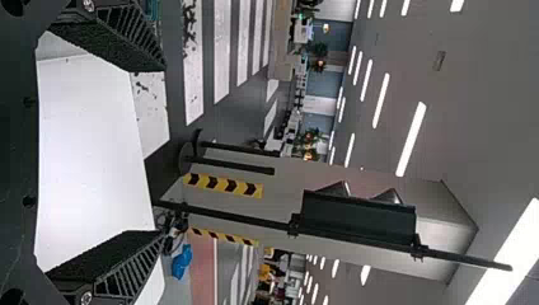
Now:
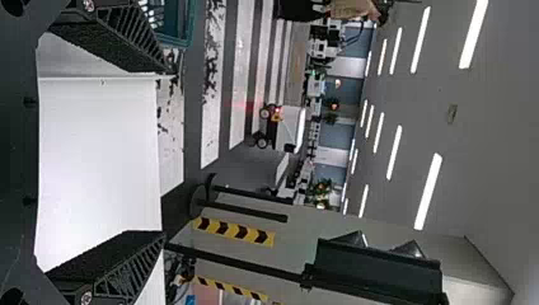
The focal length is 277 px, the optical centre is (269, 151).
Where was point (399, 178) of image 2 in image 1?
[384, 126]
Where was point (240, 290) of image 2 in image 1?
[233, 237]
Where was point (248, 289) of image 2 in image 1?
[240, 236]
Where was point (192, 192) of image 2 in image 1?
[179, 150]
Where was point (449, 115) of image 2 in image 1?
[436, 62]
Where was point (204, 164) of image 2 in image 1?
[189, 121]
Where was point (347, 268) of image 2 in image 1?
[331, 216]
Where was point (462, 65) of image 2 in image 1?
[453, 7]
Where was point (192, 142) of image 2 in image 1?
[175, 99]
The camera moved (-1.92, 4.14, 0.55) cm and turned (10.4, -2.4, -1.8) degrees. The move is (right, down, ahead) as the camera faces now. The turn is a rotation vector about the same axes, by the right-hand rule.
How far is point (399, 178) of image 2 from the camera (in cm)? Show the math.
In image 1: (384, 126)
Lens distortion: small
Corrected for the turn = (384, 126) rotated by (-10.4, 2.4, 1.8) degrees = (398, 180)
Shift in y = 180 - 178 = 2 px, too small to triangulate
Depth by eye ≈ 557.8 cm
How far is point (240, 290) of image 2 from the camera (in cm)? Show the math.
In image 1: (233, 237)
Lens distortion: small
Corrected for the turn = (233, 237) rotated by (-10.4, 2.4, 1.8) degrees = (239, 294)
Shift in y = 294 - 290 = 4 px, too small to triangulate
Depth by eye ≈ 268.7 cm
